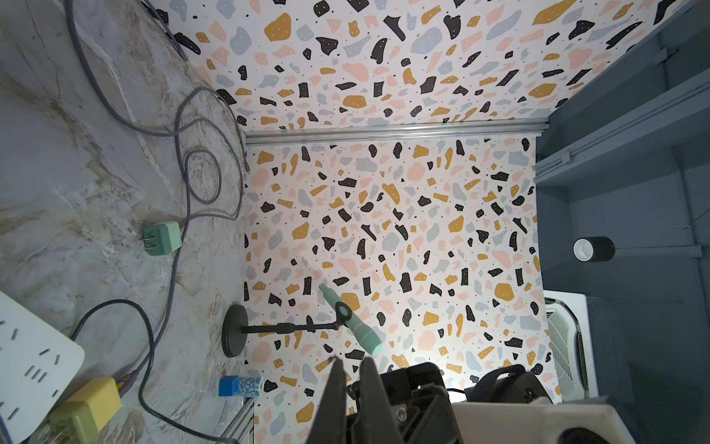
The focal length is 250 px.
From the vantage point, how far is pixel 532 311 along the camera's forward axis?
32.14 inches

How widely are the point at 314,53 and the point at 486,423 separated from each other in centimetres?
59.2

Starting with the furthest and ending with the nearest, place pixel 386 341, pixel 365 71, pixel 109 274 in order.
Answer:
pixel 386 341, pixel 365 71, pixel 109 274

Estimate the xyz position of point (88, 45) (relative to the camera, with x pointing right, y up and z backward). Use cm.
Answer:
(-30.4, 20.2, -29.0)

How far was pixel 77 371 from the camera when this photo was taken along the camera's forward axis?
0.784 feet

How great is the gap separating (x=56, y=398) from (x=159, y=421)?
19.8 cm

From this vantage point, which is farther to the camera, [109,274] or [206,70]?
[206,70]

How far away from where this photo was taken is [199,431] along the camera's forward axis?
46.4 centimetres

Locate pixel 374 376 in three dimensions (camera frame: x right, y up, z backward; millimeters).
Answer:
(8, -44, -81)

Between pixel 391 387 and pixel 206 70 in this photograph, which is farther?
pixel 206 70

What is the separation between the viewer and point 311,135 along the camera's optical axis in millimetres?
776

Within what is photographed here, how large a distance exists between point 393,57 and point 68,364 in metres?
0.652

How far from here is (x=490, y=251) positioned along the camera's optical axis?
0.822 m

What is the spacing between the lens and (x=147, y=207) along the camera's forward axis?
36.5 cm

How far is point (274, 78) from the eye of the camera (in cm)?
56.4

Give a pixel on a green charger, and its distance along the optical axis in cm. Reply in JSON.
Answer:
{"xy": [161, 237], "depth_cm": 35.6}

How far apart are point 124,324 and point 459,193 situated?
2.783ft

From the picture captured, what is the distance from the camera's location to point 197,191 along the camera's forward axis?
1.594 feet
